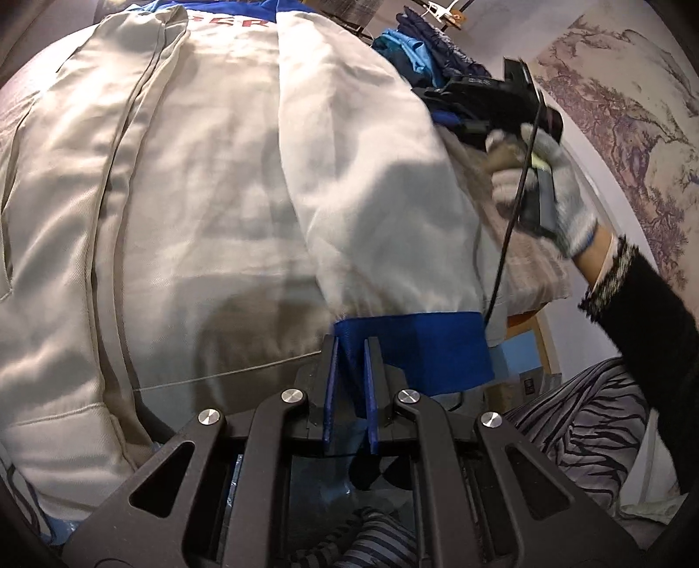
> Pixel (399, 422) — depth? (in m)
Approximately 0.072m.
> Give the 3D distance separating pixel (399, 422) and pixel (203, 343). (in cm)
Approximately 8.2cm.
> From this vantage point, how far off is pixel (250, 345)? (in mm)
Approximately 109mm.
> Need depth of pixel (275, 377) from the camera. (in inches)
Approximately 4.4in.
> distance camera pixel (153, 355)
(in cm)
Approximately 8.4cm.
